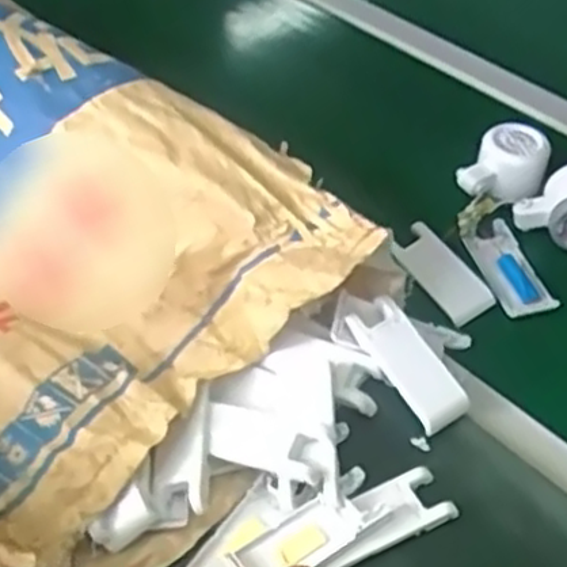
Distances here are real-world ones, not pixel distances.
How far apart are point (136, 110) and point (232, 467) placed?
0.848 ft

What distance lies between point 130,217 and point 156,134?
0.203 ft

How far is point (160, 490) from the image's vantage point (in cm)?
54.8

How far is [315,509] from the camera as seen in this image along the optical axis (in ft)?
1.764

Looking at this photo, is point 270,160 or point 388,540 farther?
point 270,160

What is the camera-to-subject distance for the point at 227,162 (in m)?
0.598

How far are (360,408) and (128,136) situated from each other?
9.88 inches

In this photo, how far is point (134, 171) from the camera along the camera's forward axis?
61.0cm

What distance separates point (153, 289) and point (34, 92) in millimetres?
170

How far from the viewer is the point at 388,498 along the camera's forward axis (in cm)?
54.2

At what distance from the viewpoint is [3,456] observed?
554mm

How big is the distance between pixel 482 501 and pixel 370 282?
17.3cm

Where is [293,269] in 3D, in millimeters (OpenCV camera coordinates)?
(7, -9, 597)

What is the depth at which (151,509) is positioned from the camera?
0.537 meters

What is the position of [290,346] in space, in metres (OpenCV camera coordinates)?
(0.005, 0.046, 0.618)

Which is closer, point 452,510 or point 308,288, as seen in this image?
point 452,510

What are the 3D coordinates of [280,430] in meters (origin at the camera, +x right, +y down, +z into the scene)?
(-0.002, 0.097, 0.553)

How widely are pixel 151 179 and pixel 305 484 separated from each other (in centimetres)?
23.9

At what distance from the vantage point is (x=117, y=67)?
64.5 centimetres

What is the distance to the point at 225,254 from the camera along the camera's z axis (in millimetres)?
614
